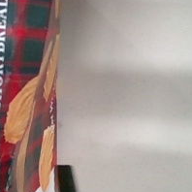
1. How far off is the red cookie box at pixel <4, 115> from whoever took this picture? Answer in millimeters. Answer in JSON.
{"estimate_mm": 130}
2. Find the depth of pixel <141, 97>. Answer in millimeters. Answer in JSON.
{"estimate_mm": 248}
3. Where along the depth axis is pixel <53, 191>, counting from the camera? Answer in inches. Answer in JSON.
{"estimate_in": 7.5}
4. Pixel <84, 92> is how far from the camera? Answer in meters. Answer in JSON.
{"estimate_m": 0.242}
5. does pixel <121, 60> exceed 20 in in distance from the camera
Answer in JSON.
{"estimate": false}
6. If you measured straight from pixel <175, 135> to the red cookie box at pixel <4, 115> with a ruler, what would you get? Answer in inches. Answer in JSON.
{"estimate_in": 6.0}
